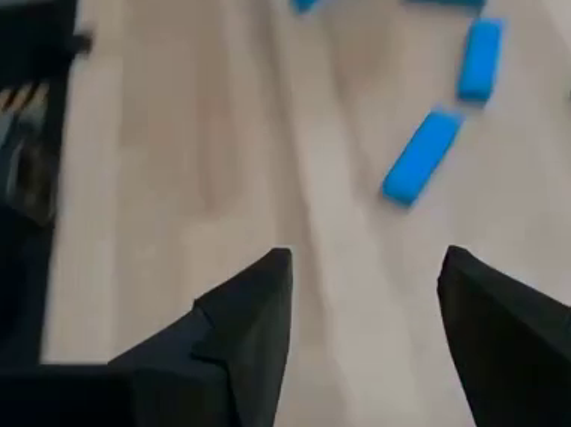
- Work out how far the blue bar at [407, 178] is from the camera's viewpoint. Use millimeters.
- Relative to the camera, the blue bar at [407, 178] sits at a depth of 336 millimeters.
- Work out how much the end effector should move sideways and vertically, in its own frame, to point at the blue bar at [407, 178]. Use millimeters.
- The sideways and vertical offset from the gripper's axis to the blue bar at [407, 178] is 47 millimeters right and 60 millimeters down.
